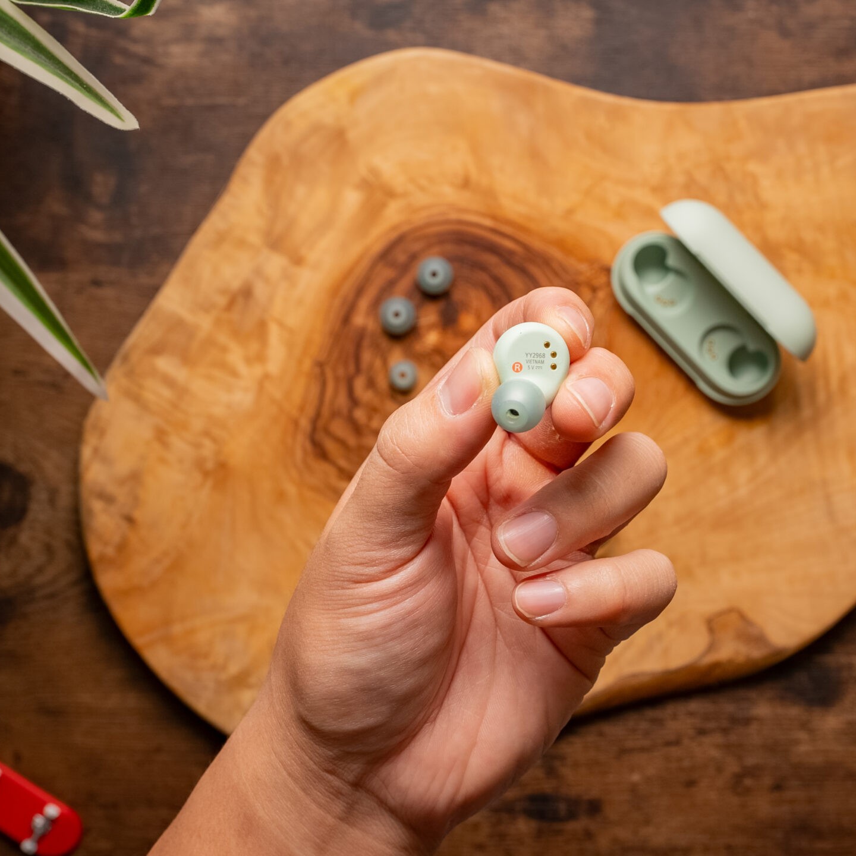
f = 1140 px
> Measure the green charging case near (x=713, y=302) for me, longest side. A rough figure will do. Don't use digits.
Seven centimetres.
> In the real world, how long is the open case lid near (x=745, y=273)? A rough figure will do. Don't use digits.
Six centimetres.
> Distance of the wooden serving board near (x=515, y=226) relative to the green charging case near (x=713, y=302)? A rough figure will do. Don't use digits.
Seven centimetres.
